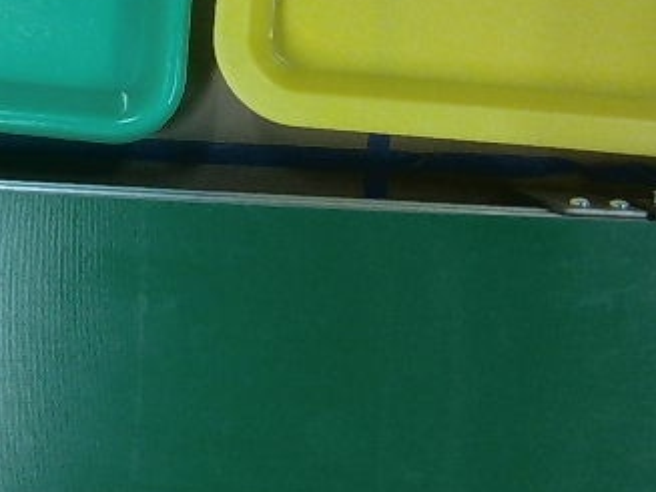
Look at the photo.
Operator: Could you estimate how far point (348, 47) is from the camera?
Robot: 40.6 centimeters, roughly.
Operator: Could you work out the distance between point (261, 203) and point (139, 137)?
Robot: approx 7.1 centimeters
Operator: Tell me the distance between the camera and point (486, 402).
Robot: Roughly 37.3 centimeters from the viewpoint.
